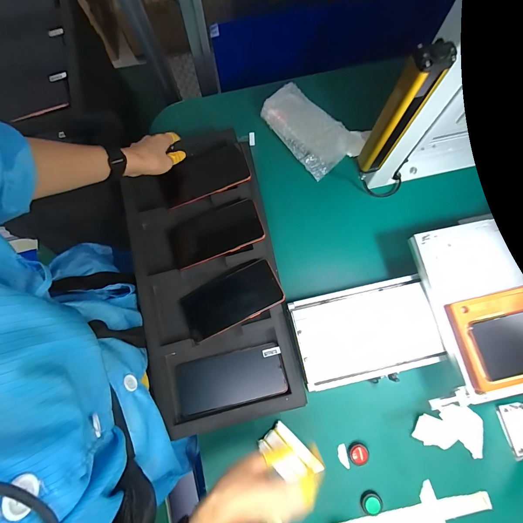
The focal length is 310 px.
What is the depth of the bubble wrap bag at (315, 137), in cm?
61.3
